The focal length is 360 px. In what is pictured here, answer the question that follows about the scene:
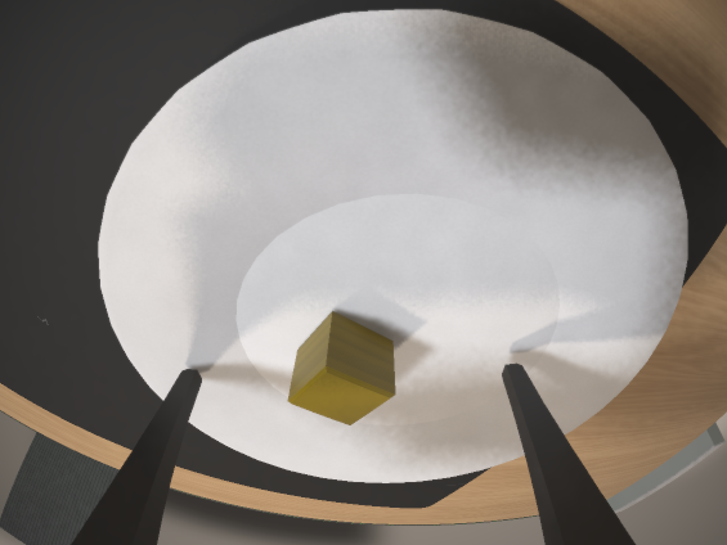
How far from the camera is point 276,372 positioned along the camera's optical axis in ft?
0.412

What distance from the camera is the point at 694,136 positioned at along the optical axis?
68 mm

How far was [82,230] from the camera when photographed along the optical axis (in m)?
0.094

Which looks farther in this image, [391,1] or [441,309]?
[441,309]

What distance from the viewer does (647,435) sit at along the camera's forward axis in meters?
0.194

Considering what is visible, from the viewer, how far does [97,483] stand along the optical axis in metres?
1.641

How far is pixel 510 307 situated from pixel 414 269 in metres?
0.034

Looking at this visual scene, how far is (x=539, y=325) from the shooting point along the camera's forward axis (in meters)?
0.109

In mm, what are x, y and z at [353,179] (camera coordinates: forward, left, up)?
(78, 2, 21)

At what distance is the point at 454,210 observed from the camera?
3.32 inches

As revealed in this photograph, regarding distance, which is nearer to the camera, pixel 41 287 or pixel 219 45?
pixel 219 45

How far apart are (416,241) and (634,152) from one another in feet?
0.190

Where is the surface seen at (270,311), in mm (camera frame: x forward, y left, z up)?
(107, 28, -12)

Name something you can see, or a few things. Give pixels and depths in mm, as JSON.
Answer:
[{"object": "cube", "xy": [342, 370], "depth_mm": 90}, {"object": "plate", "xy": [396, 232], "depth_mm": 89}]

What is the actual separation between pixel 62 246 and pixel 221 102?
95 millimetres

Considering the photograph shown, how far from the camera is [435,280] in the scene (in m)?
0.098

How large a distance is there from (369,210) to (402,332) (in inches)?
1.71

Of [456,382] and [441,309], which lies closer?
[441,309]
